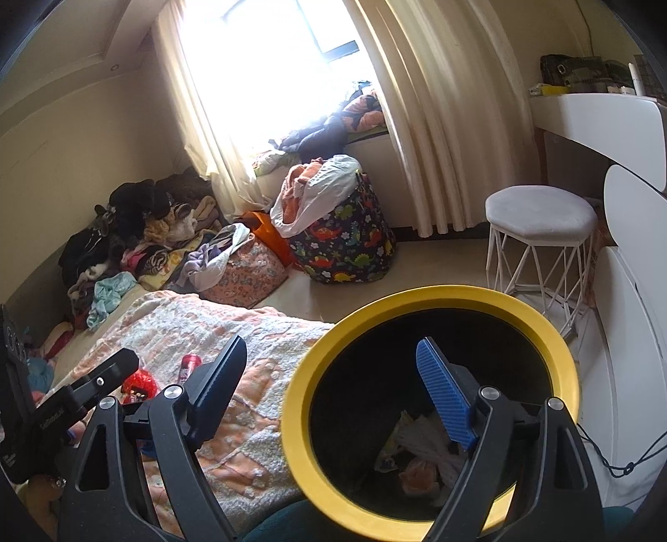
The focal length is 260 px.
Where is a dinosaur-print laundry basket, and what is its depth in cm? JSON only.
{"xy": [350, 245], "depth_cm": 117.0}
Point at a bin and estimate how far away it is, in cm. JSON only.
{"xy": [348, 392], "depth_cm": 27.7}
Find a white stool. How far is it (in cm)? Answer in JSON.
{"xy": [536, 215], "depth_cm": 47.4}
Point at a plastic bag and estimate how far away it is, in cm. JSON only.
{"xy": [334, 181], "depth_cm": 105.3}
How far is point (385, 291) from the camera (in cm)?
119.6
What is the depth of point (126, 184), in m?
1.419
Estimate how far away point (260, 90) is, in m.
1.744
